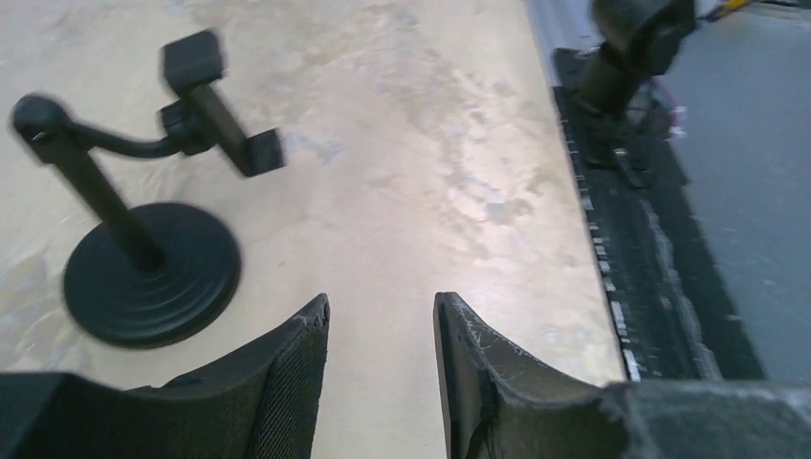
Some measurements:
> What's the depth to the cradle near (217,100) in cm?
about 18.9 cm
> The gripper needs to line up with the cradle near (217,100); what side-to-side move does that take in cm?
left: 8.2 cm
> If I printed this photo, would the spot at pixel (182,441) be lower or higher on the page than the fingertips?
lower
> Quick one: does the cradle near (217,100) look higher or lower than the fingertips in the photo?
higher
